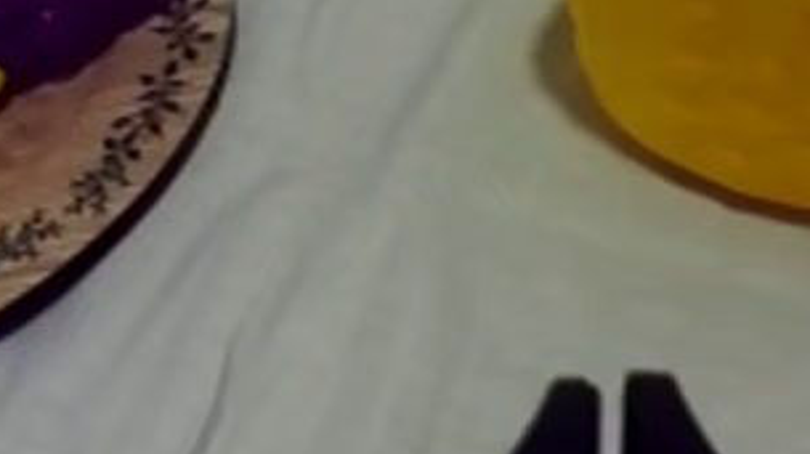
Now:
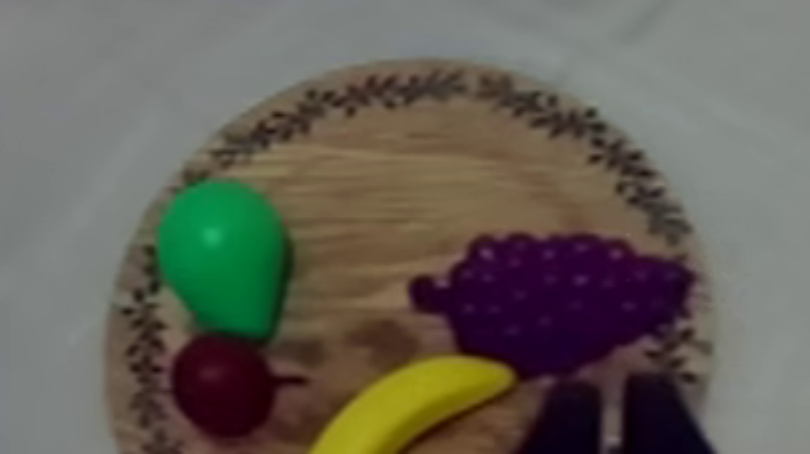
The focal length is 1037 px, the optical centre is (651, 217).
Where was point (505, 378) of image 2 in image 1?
out of view
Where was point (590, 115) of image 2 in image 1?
out of view
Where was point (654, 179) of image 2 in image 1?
out of view
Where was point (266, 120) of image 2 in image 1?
out of view
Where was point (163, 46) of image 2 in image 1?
out of view
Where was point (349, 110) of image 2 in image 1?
out of view
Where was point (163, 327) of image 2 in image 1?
out of view
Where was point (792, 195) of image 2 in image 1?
out of view
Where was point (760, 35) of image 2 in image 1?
out of view
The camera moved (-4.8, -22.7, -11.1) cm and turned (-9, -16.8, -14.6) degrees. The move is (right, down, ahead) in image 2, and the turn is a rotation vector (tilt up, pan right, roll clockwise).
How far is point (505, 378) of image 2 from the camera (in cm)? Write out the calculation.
Same point in image 1: out of view, so can't triangulate
Estimated depth: about 46.8 cm
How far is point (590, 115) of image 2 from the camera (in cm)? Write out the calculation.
Same point in image 1: out of view, so can't triangulate
Estimated depth: about 54.9 cm
